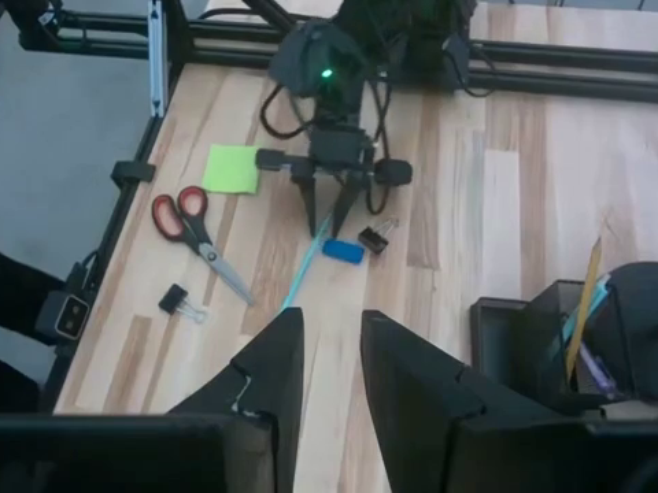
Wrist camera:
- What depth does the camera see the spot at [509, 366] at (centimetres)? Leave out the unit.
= 49
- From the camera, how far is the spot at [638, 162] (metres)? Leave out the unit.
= 0.61
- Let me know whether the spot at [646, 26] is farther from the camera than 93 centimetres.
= nope
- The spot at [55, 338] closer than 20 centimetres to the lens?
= nope
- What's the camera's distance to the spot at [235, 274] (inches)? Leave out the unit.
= 21
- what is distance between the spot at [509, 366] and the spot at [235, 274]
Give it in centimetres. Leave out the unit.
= 32
